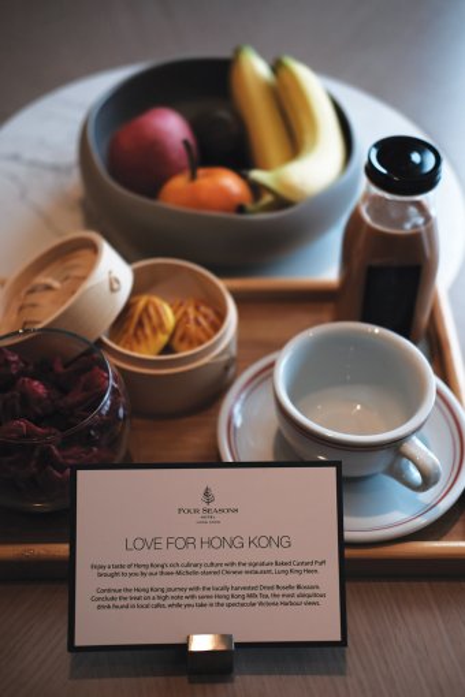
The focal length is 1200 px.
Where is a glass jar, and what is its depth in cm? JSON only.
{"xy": [394, 239], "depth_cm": 81.6}
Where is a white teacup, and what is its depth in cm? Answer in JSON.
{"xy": [357, 401], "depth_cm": 80.4}
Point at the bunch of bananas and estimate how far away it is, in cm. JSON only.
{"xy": [286, 127], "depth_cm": 104.3}
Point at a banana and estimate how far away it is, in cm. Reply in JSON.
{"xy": [307, 135], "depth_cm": 99.0}
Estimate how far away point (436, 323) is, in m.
0.885
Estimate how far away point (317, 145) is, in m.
0.967
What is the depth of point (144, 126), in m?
0.973
